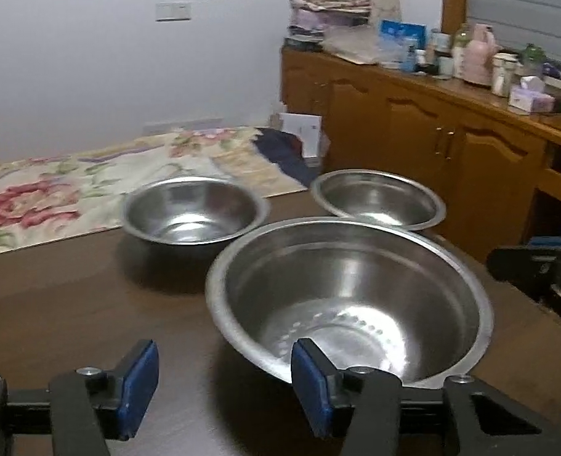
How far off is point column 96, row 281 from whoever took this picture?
34.0 cm.
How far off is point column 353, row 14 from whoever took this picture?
197.3 cm.
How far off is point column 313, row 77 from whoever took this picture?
203.0 cm.
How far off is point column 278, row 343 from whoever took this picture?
29.3 cm.
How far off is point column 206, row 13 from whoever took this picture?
195.3 cm.
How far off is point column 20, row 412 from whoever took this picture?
8.0 cm.
